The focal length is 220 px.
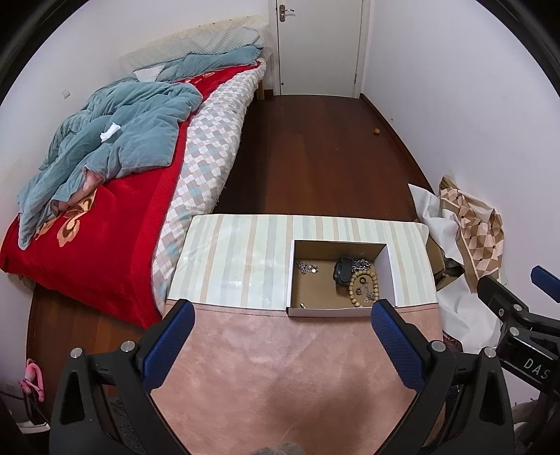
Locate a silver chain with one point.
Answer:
[360,263]

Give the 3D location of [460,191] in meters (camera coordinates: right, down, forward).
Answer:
(0.816, -0.212, 0.710)

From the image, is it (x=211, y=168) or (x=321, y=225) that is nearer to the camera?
(x=321, y=225)

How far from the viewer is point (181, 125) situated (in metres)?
0.624

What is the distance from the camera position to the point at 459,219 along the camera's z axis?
70.8 centimetres

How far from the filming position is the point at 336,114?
1.651 metres

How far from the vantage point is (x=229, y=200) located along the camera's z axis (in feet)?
3.643

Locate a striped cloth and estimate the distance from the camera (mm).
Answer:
(238, 259), 430 mm

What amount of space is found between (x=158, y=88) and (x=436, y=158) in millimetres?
1486

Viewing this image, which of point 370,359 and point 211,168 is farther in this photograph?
point 211,168

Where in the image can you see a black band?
[341, 269]

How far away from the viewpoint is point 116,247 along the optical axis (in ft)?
1.244

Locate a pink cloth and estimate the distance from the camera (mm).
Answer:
[280,367], 317 mm

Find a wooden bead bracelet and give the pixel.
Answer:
[354,290]

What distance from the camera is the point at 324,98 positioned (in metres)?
1.872

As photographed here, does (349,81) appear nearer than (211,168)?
No

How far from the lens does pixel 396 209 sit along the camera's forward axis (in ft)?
3.473

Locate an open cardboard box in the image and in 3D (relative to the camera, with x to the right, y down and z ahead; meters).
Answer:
(389, 276), at (0.187, 0.067, 0.336)

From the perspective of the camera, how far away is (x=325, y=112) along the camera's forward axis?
1.657m

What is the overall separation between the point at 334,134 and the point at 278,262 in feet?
4.513

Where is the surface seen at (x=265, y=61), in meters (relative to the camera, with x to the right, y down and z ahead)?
(-0.137, -1.463, 1.339)

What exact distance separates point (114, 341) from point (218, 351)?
81.0 centimetres

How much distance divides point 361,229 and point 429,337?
283 mm
